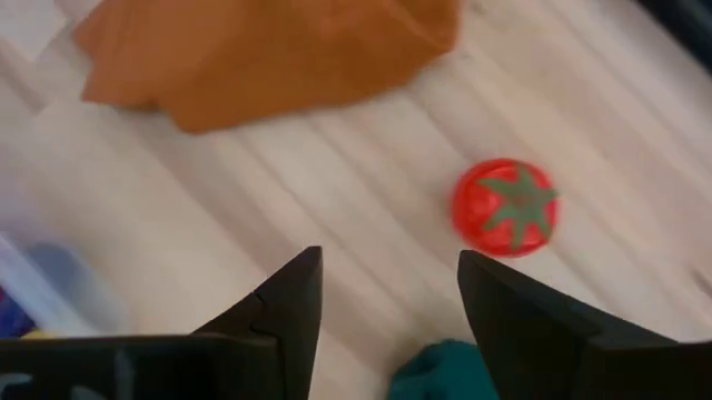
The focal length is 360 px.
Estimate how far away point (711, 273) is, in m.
0.219
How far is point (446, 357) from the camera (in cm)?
18.8
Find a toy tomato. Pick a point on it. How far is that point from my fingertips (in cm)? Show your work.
Where the fingertips would meet: pixel (389, 265), depth ~ 10.9 cm
Toy tomato: pixel (505, 203), depth ~ 18.0 cm
Forward = object depth - fingertip depth = 18.0 - 10.9 = 7.1 cm
Right of the fingertips ~ 6.5 cm
Down from the fingertips ~ -1.9 cm
Total distance = sqrt(forward**2 + right**2 + down**2) = sqrt(7.1**2 + 6.5**2 + (-1.9)**2) = 9.8 cm
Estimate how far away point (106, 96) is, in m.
0.224
